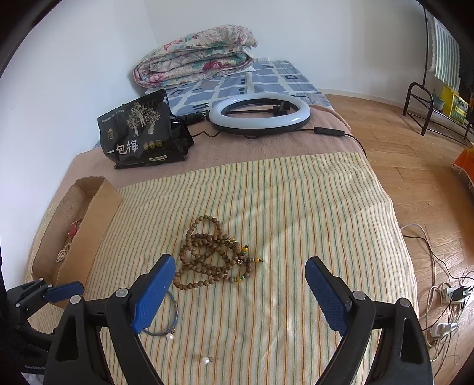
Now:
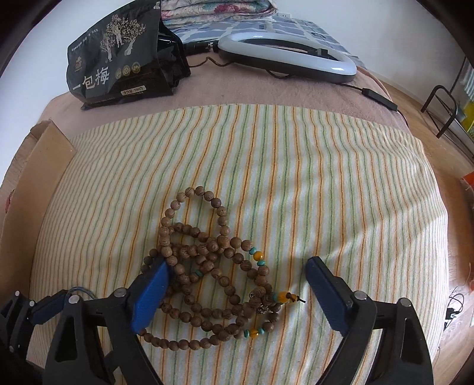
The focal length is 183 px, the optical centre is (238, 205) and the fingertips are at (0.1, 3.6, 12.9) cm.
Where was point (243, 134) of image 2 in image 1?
[229, 183]
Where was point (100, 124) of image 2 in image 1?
[139, 181]
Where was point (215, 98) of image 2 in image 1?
[212, 162]
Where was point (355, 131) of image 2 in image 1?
[299, 166]
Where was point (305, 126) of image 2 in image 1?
[264, 171]
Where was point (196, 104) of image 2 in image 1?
[201, 167]
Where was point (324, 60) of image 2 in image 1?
[280, 118]
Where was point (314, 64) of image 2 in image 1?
[274, 123]
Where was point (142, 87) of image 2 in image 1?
[164, 156]
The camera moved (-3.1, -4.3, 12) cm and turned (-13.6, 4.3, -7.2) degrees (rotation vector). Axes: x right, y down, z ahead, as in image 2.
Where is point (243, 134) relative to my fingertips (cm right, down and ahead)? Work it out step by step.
In image 1: (229, 183)
Lens distortion: small
Without the rotation = (229, 183) rotated by (13.6, -4.3, 7.2) degrees = (220, 135)
Parallax in x = 220 − 243 = -23 px
Pixels from centre = 220 − 238 = -18 px
Depth = (focal length × move right − pixels from centre × move ahead) / parallax = (183 × (-3.1) − (-18) × 12) / (-23) = (-567.3 − (-216)) / (-23) = -351.3 / (-23) = 15.3 cm
Right of the camera ≈ 0.4 cm
Down from the camera ≈ -6.3 cm
Offset = (right, down, depth) − fingertips = (0.4, -6.3, 15.3) − (0.1, 3.6, 12.9) = (0.3, -9.9, 2.4) cm
Would the fingertips close on that exact spot? no
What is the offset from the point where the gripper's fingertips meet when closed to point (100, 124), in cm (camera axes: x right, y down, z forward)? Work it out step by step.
In image 1: (139, 181)
Lens distortion: too large to triangulate
Estimated depth ≈ 18.6 cm
Right of the camera ≈ -19.8 cm
Down from the camera ≈ -11.7 cm
Offset = (right, down, depth) − fingertips = (-19.8, -11.7, 18.6) − (0.1, 3.6, 12.9) = (-19.9, -15.3, 5.7) cm
Would the fingertips close on that exact spot? no
